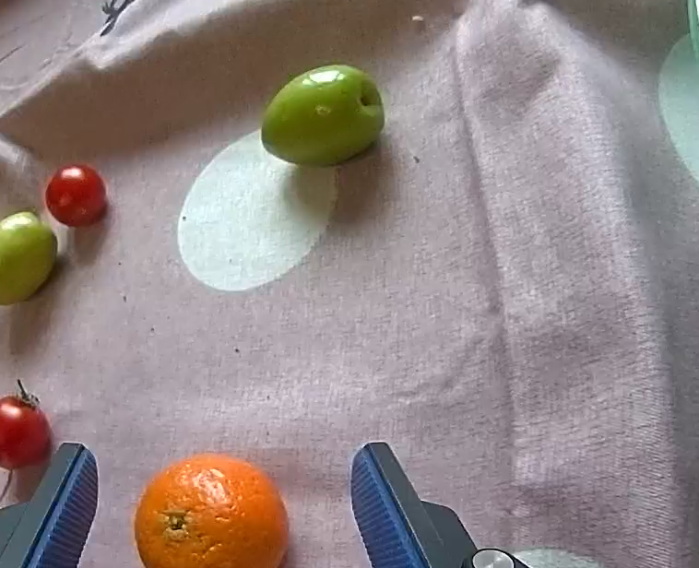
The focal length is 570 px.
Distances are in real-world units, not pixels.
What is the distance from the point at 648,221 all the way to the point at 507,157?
0.046 metres

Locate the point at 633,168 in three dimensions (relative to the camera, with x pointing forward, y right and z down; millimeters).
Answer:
(139, 79, -31)

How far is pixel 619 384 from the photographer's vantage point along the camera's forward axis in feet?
0.379

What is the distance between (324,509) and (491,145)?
11.7 centimetres

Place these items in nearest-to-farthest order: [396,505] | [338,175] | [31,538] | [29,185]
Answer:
[31,538]
[396,505]
[338,175]
[29,185]

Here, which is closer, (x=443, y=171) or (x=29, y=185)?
(x=443, y=171)

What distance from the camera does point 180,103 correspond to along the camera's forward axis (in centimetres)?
23.9

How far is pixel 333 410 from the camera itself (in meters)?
0.167

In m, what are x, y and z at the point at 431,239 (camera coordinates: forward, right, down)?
(0.177, 0.026, -0.014)

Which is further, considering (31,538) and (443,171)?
(443,171)

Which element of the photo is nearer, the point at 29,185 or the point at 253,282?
the point at 253,282

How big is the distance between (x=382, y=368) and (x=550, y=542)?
0.073 m

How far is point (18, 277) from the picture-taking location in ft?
0.717

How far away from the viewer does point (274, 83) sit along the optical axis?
226 millimetres

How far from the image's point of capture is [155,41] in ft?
0.757

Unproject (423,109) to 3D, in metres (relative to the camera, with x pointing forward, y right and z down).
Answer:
(0.196, 0.028, -0.062)

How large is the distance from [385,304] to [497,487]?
0.220 feet

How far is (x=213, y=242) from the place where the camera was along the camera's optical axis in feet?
0.696

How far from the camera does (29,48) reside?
34.1 cm

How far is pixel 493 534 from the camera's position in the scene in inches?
5.10

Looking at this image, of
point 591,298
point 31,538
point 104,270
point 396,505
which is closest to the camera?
point 31,538

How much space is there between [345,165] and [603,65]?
0.324ft

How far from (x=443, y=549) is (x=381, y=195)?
0.427 ft
